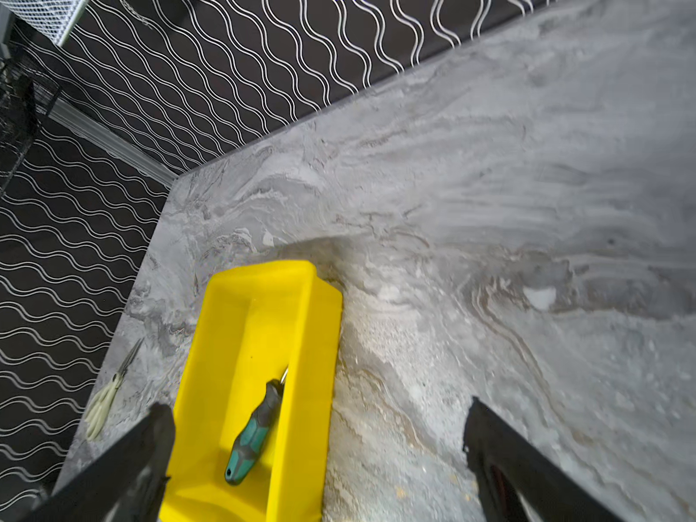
Which one is more distant from the lens: the spot at pixel (x=535, y=463) or the spot at pixel (x=637, y=371)?
spot at pixel (x=637, y=371)
In this image, is the bin seen at (x=243, y=325) over 200mm away from the camera?
yes
From the camera, how far is the screwdriver seen at (x=254, y=430), in millimetres?
308
From this vantage point, how far off is the spot at pixel (x=316, y=499), in millimetres?
270
As seen in the photo, which lies farther from the camera: the spot at pixel (x=537, y=103) or the spot at pixel (x=124, y=202)?
spot at pixel (x=124, y=202)
What's farther from the viewpoint: the spot at pixel (x=232, y=30) or the spot at pixel (x=491, y=111)?
spot at pixel (x=232, y=30)
For the log: distance between the bin seen at (x=243, y=325) and the spot at pixel (x=637, y=371), in millimetres?
391
how far away is the spot at pixel (x=232, y=30) from the screwdriver seen at (x=254, y=430)
(in millimetres)
542
